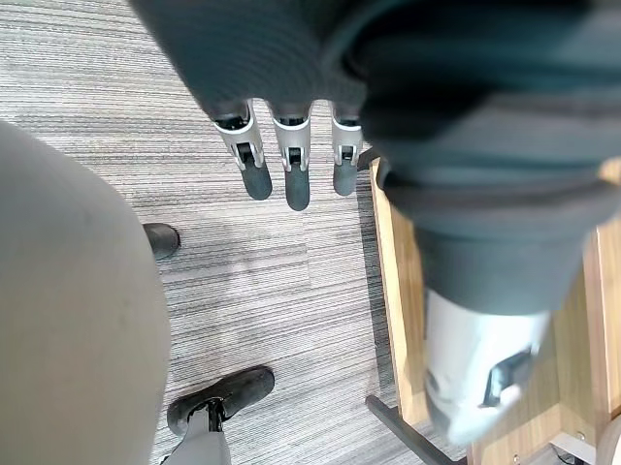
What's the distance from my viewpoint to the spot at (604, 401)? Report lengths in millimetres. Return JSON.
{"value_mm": 269}

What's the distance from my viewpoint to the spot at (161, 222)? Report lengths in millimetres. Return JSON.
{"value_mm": 490}

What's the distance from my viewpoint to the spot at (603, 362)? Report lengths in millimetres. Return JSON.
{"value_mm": 268}

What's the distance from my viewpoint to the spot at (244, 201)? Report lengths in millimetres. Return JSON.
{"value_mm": 545}

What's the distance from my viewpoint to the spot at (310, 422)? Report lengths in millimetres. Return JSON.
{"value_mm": 602}

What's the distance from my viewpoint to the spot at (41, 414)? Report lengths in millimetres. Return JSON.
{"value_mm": 92}

